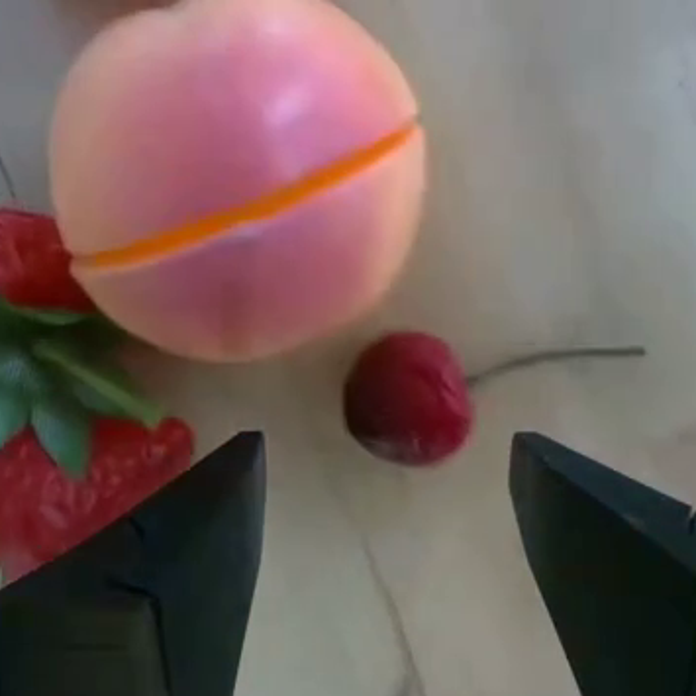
- Suppose the small dark-red cherry near (410,398) stays put and the peach ball near (234,175) is blown away from it. Would the peach ball near (234,175) drift to the right in the photo?
- No
- If the peach ball near (234,175) and the small dark-red cherry near (410,398) were packed in a box in reverse order from how the photo shows them, which side would the small dark-red cherry near (410,398) be on, left or right?
- Left
- In a nearest-first ordering of the small dark-red cherry near (410,398) and the peach ball near (234,175) by distance from the camera, would placing the peach ball near (234,175) first be wrong or correct?
- Correct
- Moving straight at a fixed speed, which of the small dark-red cherry near (410,398) or the peach ball near (234,175) would take the camera more seconds to touch?
- The small dark-red cherry
